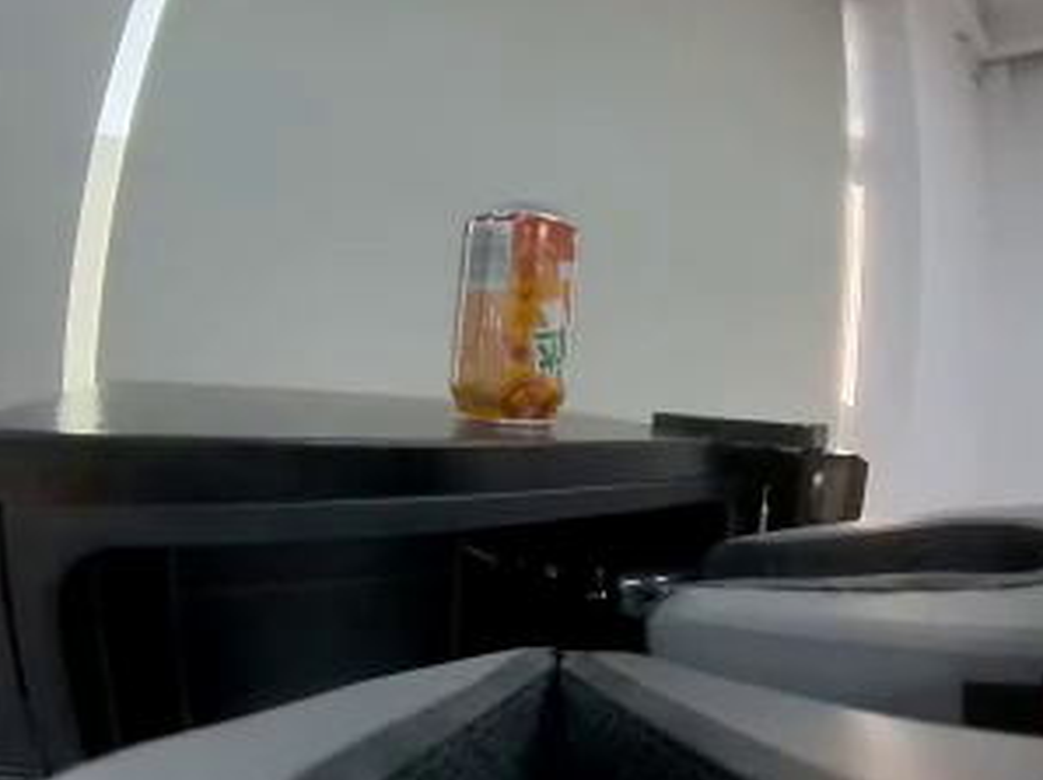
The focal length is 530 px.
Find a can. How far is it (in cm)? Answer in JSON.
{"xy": [516, 320], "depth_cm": 26.1}
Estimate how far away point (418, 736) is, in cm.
7.1
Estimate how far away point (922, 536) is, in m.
0.127
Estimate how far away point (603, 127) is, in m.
0.902
